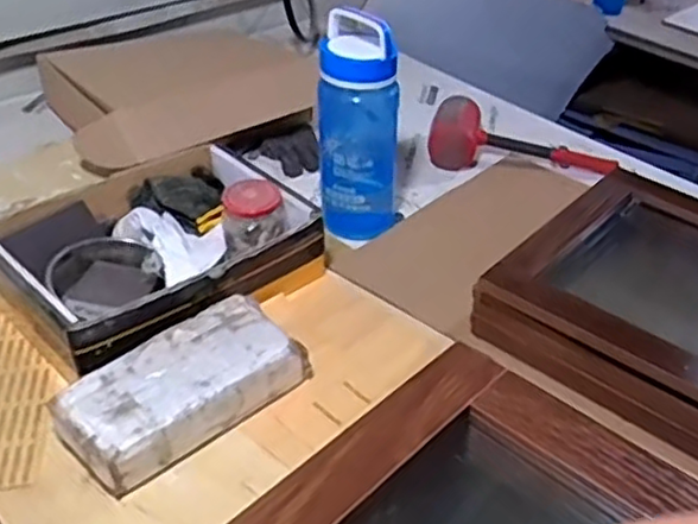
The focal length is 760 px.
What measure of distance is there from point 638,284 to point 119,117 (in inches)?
28.46

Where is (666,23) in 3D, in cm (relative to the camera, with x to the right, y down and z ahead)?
(82.9, -62.8, 189.2)

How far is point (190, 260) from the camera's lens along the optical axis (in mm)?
864

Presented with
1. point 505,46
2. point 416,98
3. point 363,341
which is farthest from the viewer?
point 505,46

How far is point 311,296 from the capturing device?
36.29 inches

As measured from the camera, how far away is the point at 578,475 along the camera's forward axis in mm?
458

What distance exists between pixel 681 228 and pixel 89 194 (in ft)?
2.47

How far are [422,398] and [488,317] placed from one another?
36.9cm

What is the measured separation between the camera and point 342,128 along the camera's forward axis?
979mm

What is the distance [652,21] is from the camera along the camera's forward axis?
6.273ft

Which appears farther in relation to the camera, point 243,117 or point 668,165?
point 668,165

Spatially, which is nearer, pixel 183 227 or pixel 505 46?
pixel 183 227

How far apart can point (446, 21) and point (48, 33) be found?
0.82 meters

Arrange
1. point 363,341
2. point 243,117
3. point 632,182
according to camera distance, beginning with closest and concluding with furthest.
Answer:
point 363,341
point 632,182
point 243,117

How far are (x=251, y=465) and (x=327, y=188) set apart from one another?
0.43 m

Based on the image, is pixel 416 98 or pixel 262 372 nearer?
pixel 262 372

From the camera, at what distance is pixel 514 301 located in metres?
0.81

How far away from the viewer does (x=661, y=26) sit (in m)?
1.88

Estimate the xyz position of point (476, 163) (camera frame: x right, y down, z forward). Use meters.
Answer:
(0.216, -0.166, 1.266)

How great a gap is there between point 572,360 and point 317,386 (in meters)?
0.28

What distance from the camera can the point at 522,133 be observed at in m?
1.38

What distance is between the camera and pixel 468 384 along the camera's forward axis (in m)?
0.51

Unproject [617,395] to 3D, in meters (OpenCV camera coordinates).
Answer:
(0.287, 0.143, 0.779)
